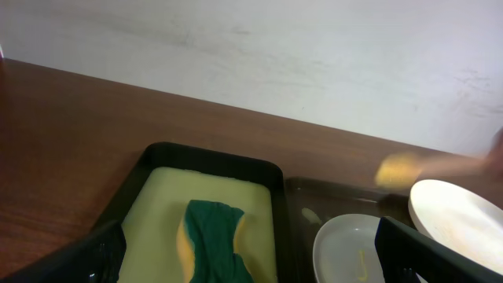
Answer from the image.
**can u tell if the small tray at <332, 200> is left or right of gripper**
My answer: right.

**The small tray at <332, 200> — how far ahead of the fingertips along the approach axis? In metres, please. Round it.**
Estimated 0.25m.

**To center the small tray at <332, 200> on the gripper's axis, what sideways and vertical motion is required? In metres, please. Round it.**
Shift 0.13m to the right and 0.18m down.

